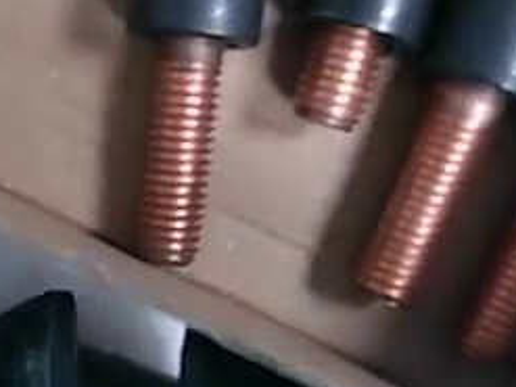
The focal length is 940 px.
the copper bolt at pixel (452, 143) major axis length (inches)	1.2
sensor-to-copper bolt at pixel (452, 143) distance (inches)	4.8
